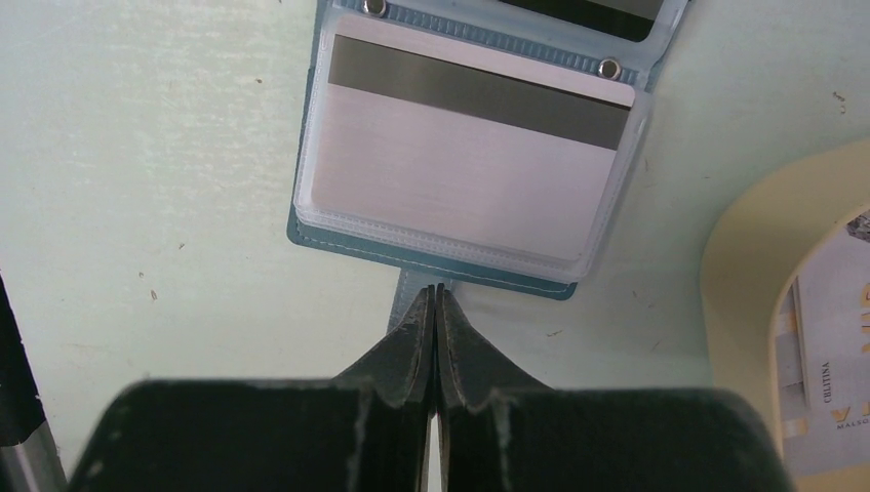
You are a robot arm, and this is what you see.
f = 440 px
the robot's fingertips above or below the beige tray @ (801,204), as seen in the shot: below
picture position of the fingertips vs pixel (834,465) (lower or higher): higher
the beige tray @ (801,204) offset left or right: 10 cm right
